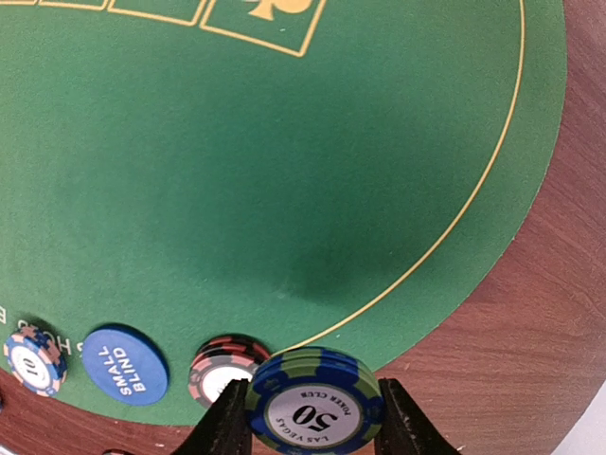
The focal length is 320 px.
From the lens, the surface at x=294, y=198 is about 12.6 centimetres away.
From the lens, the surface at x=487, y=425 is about 18.1 centimetres away.
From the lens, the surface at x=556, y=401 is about 19.3 centimetres away.
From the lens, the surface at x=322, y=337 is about 14.1 centimetres away.
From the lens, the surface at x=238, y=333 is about 13.6 centimetres away.
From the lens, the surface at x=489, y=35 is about 11.8 centimetres away.
